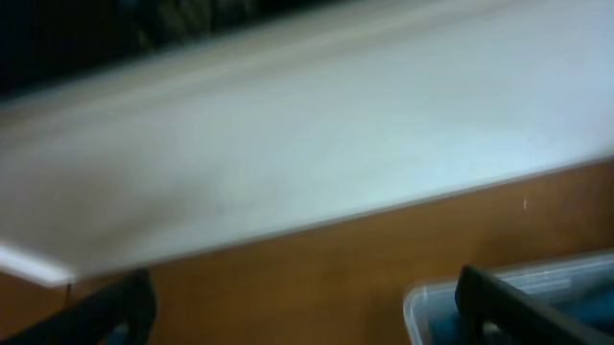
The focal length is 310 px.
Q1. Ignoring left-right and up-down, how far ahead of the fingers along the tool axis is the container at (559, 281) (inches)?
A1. 8.5 in or so.

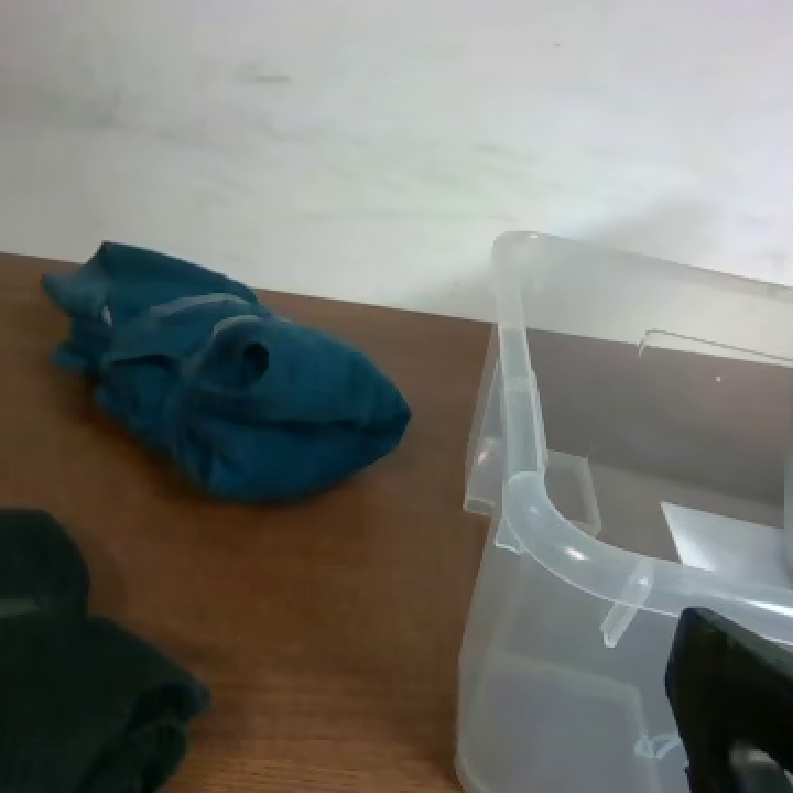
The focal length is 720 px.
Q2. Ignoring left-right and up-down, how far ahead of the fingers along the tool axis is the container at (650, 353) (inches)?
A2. 12.4 in or so.

